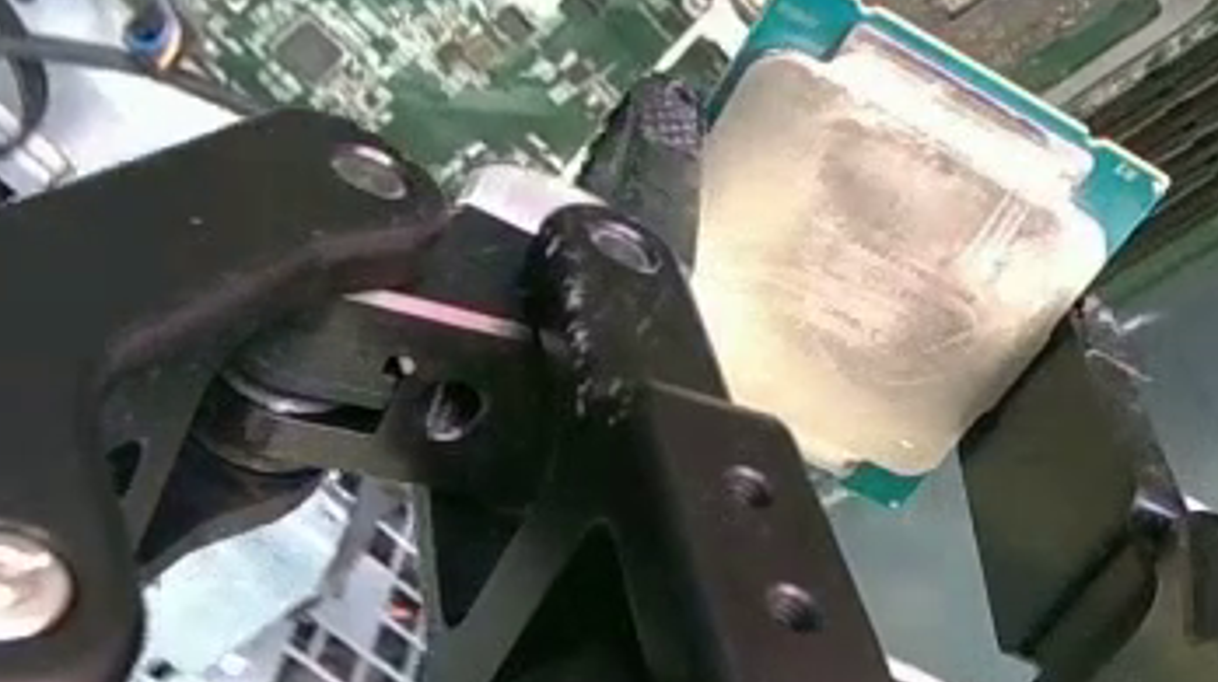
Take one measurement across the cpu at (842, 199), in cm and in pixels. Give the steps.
Real size ≈ 4.4 cm
Endpoints: (714, 93), (1031, 357)
Size in pixels = √((1031 − 714)² + (357 − 93)²) = 413 px
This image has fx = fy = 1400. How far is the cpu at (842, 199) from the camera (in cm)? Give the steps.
Distance = focal length × real size / size in pixels = 1400 × 4.4 / 413 = 14.9 cm
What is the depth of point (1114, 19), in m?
0.288
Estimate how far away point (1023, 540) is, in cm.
14.0
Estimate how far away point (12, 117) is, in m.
0.326
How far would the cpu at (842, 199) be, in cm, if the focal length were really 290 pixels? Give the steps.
Distance = focal length × real size / size in pixels = 290 × 4.4 / 413 = 3.1 cm
